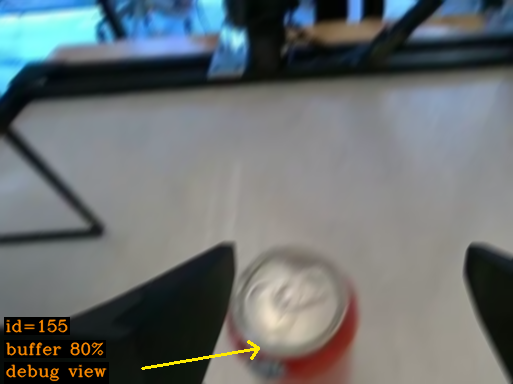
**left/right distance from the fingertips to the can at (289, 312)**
left 0.018 m

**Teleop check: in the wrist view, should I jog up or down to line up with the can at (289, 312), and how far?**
down 0.045 m

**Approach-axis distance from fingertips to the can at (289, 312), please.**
0.034 m

